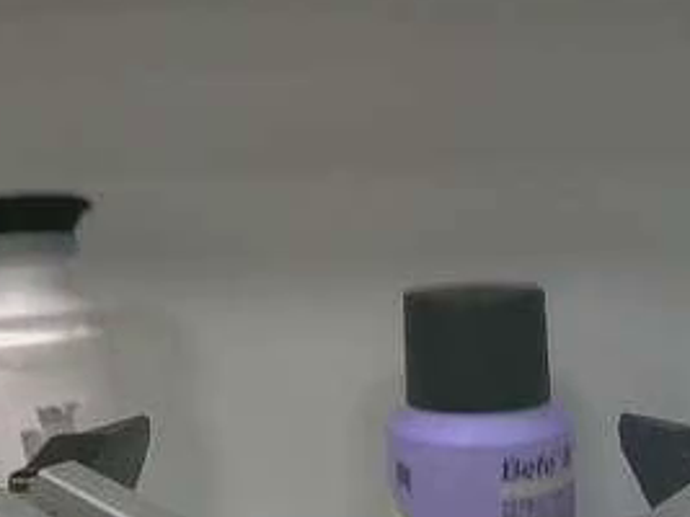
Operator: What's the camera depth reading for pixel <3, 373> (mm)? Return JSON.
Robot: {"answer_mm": 234}
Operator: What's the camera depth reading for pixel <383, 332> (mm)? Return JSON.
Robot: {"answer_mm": 290}
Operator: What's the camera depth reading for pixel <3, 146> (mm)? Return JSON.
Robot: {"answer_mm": 300}
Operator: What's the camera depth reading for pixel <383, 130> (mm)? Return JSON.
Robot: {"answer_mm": 284}
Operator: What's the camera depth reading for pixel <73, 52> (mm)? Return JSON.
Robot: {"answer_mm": 293}
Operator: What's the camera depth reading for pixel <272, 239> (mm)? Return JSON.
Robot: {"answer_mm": 292}
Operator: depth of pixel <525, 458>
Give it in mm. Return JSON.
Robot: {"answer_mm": 227}
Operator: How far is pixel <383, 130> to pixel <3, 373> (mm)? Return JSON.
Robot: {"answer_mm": 119}
